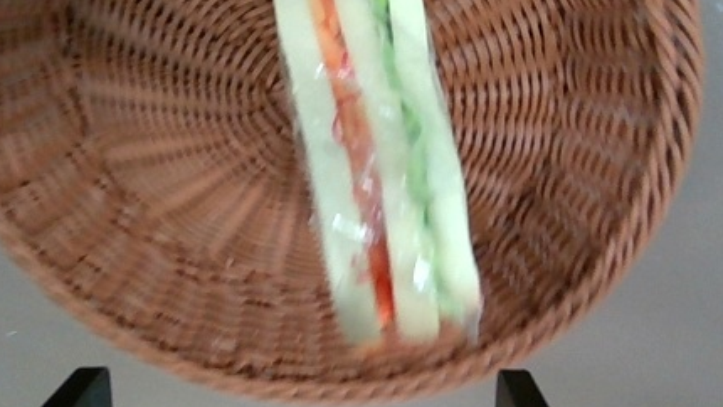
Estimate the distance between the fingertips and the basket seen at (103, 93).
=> 7.3 inches
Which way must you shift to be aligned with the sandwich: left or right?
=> right
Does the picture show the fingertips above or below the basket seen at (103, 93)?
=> below
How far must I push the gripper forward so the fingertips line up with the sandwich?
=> 2.2 inches
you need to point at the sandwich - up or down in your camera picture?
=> up
